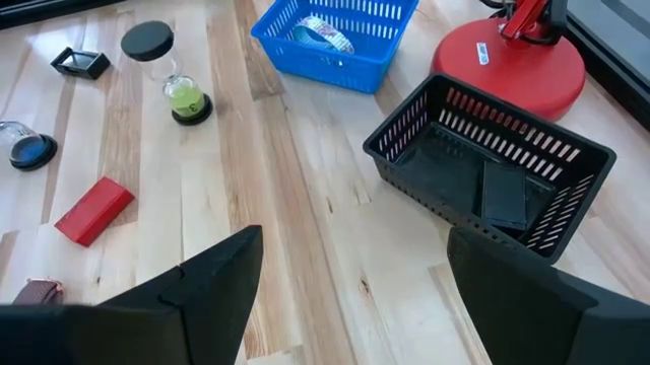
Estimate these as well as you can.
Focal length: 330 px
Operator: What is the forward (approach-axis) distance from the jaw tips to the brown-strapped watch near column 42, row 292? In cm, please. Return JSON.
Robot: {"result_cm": 11.9}
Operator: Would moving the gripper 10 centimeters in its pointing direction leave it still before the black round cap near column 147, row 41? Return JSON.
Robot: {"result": true}
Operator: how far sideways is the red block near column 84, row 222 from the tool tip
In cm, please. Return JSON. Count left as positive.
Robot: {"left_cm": 23.2}
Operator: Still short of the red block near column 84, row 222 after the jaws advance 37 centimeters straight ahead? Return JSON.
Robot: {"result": false}
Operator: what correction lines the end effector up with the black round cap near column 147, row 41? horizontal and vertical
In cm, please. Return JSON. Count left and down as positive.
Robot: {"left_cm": 17.0, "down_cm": -7.3}
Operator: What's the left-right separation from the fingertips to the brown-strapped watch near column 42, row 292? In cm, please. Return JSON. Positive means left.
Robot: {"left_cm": 23.8}
